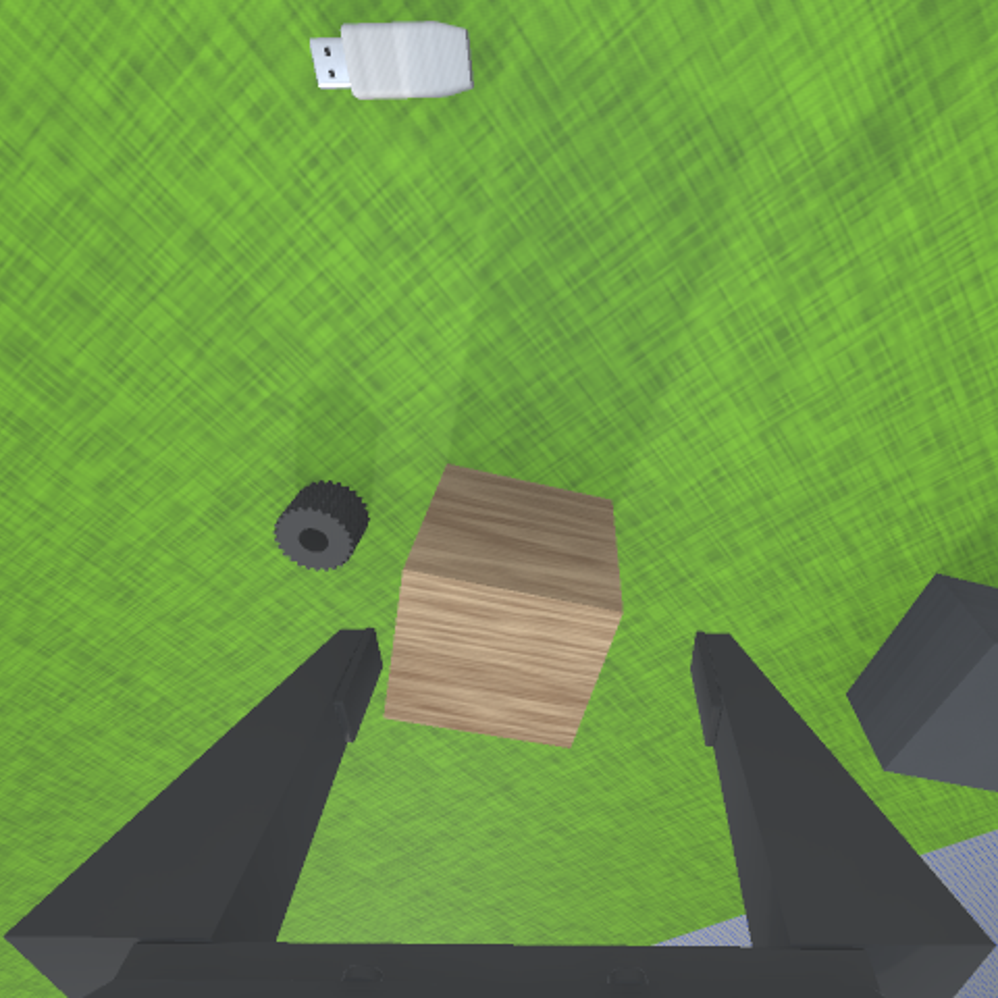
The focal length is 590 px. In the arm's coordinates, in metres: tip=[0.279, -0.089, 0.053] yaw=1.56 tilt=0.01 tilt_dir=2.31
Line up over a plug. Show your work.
Plug: at (396, 61)
Where the gripper would land: (545, 541)
Error right in the picture ≈ -0.027 m
Error up in the picture ≈ 0.119 m
Picture right, in the arm's axes = (cos(yaw), sin(yaw)) = (cos(1.56), sin(1.56)) = (0.011, 1.000)
Picture up, in the arm's axes = (-sin(yaw), cos(yaw)) = (-1.000, 0.011)
Move = error right × picture right + error up × picture up = -0.027 × (0.011, 1.000) + 0.119 × (-1.000, 0.011) = (-0.119, -0.026) m
Target = tip + move = (0.279, -0.089) + (-0.119, -0.026) = (0.160, -0.115) m
Length of the move = √((-0.119)² + (-0.026)²) = 0.122 m
Lined up before the move (within 0.02 m)? 0.122 ≥ 0.02, so no
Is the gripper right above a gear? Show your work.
Gear: at (325, 514)
Where the gripper would land: (545, 541)
Error right in the picture ≈ -0.058 m
Error up in the picture ≈ 0.018 m
Picture right, in the arm's axes = (cos(yaw), sin(yaw)) = (cos(1.56), sin(1.56)) = (0.011, 1.000)
Picture up, in the arm's axes = (-sin(yaw), cos(yaw)) = (-1.000, 0.011)
Move = error right × picture right + error up × picture up = -0.058 × (0.011, 1.000) + 0.018 × (-1.000, 0.011) = (-0.019, -0.058) m
Target = tip + move = (0.279, -0.089) + (-0.019, -0.058) = (0.260, -0.147) m
Length of the move = √((-0.019)² + (-0.058)²) = 0.061 m
Lined up (within 0.02 m)? 0.061 ≥ 0.02, so no
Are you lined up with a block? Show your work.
Block: at (986, 687)
Where the gripper would land: (545, 541)
Error right in the picture ≈ 0.128 m
Error up in the picture ≈ -0.030 m
Picture right, in the arm's axes = (cos(yaw), sin(yaw)) = (cos(1.56), sin(1.56)) = (0.011, 1.000)
Picture up, in the arm's axes = (-sin(yaw), cos(yaw)) = (-1.000, 0.011)
Move = error right × picture right + error up × picture up = 0.128 × (0.011, 1.000) + (-0.030) × (-1.000, 0.011) = (0.031, 0.128) m
Target = tip + move = (0.279, -0.089) + (0.031, 0.128) = (0.310, 0.039) m
Length of the move = √(0.031² + 0.128²) = 0.132 m
Lined up (within 0.02 m)? 0.132 ≥ 0.02, so no
